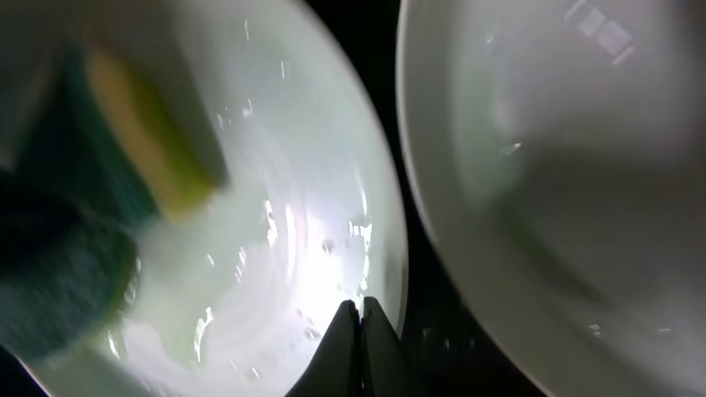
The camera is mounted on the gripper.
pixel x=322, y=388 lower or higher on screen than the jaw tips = Lower
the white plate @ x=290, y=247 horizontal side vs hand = Left
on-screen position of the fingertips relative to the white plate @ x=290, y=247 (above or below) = Below
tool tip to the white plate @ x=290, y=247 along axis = 0.032 metres
